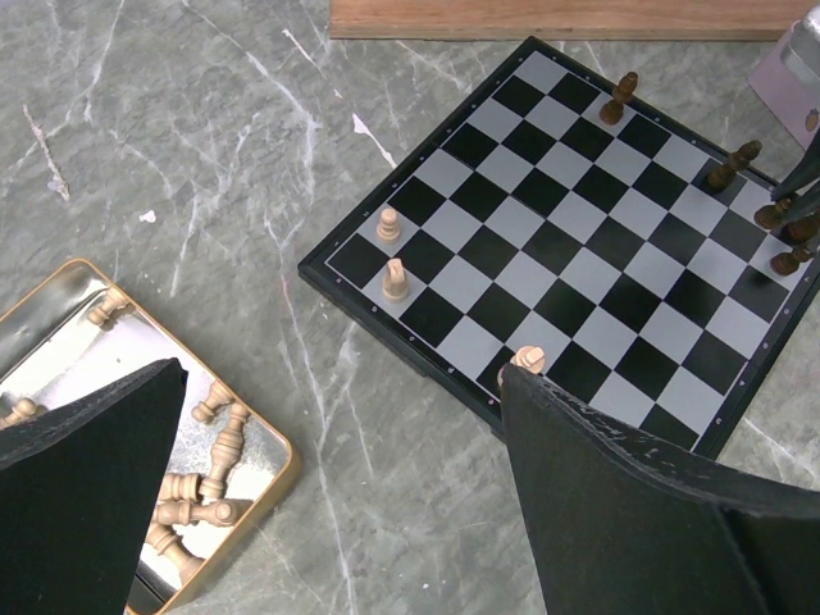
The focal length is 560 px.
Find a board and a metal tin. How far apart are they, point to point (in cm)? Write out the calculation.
Board: at (573, 249), depth ≈ 38.3 cm
Metal tin: at (45, 358), depth ≈ 36.6 cm
Difference across the image ≈ 36.5 cm
Depth difference = 38.3 − 36.6 = 1.7 cm
Straight-line distance = √(difference across the image² + depth difference²) = √(36.5² + 1.7²) = 36.5 cm
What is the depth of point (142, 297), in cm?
38.8
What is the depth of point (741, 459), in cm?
34.8
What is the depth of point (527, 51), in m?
0.450
